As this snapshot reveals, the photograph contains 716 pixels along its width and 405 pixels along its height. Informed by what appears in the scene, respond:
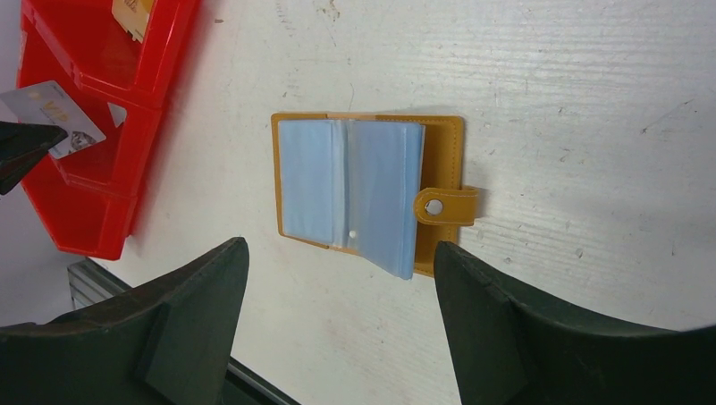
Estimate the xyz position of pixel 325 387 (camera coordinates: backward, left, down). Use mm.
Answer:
(-349, 29, 167)

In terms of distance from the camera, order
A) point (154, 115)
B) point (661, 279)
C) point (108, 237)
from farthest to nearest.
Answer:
point (108, 237) → point (154, 115) → point (661, 279)

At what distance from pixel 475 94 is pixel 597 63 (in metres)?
0.061

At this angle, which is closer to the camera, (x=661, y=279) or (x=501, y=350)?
(x=501, y=350)

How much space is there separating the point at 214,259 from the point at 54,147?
0.377m

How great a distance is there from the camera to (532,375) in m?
0.074

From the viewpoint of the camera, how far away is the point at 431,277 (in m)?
0.265

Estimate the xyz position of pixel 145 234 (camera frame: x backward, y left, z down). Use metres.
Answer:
(-0.493, 0.276, 0.042)

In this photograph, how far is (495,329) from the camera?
0.296ft

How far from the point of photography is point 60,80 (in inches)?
17.47

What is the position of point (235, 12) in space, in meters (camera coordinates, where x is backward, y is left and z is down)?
(-0.320, 0.103, -0.159)

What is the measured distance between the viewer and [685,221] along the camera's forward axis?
0.182 metres

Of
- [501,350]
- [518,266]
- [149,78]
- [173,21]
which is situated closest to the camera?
[501,350]

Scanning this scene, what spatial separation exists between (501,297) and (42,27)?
1.544 feet

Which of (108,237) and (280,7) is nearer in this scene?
(280,7)

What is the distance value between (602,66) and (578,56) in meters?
0.012

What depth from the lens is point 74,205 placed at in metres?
0.504

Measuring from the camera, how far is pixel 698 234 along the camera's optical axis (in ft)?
0.593

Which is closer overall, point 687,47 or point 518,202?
point 687,47

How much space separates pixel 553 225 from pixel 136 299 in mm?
204

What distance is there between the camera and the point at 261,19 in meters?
0.306

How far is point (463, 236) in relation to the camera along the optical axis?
0.806 ft

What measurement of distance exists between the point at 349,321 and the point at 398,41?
21.4 centimetres
